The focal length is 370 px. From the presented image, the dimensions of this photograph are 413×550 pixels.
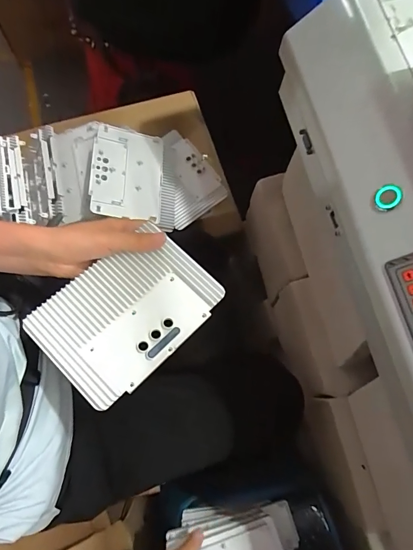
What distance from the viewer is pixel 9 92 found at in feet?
4.565

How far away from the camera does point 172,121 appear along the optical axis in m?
0.902

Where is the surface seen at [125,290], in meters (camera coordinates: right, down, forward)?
(-0.093, 0.018, 0.399)

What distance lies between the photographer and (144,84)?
41.83 inches

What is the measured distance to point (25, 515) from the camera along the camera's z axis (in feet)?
1.281

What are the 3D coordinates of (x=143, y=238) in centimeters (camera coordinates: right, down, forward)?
(-7.3, -4.0, 40.8)

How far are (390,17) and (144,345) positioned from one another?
1.184 ft

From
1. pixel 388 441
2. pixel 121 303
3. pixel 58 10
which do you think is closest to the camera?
pixel 121 303

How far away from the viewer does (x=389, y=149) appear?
1.045 feet

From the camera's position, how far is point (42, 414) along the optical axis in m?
0.416

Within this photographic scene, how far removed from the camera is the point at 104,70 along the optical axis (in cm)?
110.0

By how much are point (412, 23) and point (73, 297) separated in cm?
39.1

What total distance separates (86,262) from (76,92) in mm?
1065

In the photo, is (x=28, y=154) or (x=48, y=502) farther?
(x=28, y=154)

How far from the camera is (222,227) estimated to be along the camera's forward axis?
0.795 metres

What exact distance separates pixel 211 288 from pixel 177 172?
0.425 metres

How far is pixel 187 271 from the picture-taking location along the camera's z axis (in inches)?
16.45

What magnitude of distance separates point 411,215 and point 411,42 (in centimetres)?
15.2

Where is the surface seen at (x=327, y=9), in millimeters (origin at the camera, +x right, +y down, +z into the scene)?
(104, -233, 351)

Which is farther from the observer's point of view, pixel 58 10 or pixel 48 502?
pixel 58 10

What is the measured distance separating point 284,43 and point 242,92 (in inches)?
21.67

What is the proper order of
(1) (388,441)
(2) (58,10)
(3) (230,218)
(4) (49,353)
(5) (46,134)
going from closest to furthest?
(4) (49,353), (1) (388,441), (5) (46,134), (3) (230,218), (2) (58,10)

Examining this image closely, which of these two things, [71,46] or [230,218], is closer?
[230,218]
